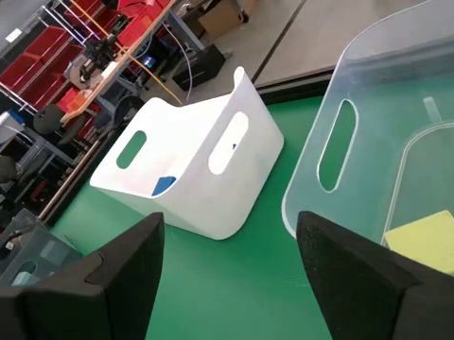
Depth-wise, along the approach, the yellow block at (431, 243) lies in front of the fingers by 21 mm.
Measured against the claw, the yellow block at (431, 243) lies right.
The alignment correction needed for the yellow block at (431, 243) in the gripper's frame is 94 mm right and 22 mm down.
